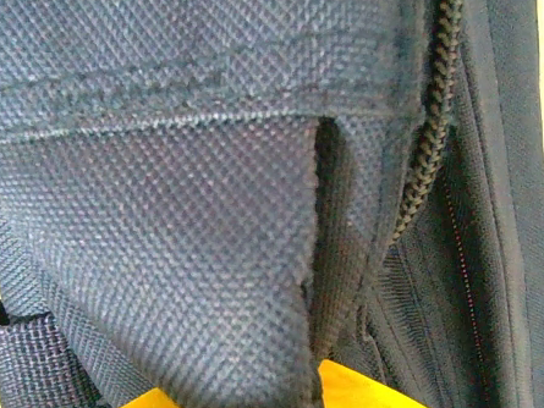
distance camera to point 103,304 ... 5.9 centimetres
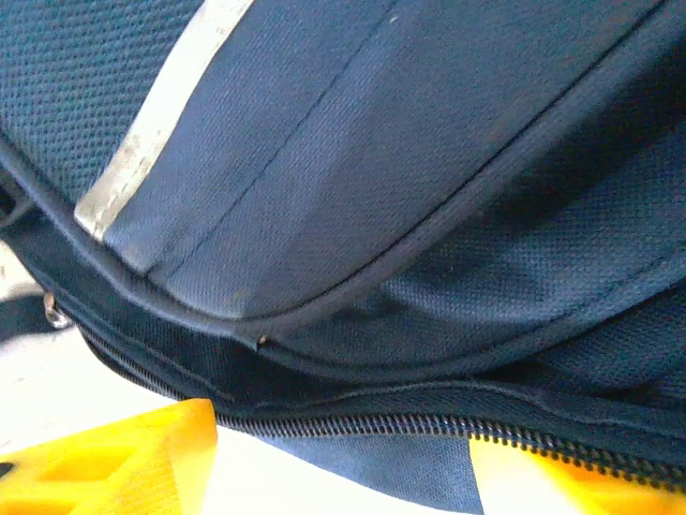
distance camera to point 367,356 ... 10.0 centimetres
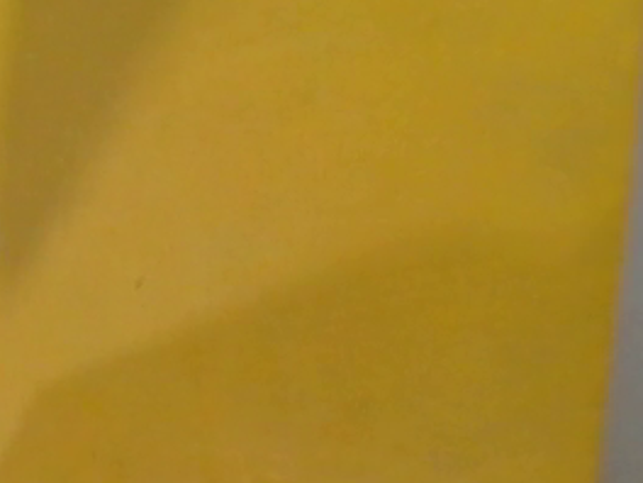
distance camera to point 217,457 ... 8.0 centimetres
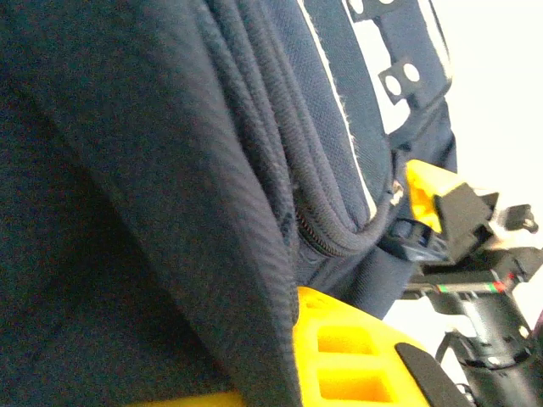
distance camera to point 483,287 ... 20.8 centimetres
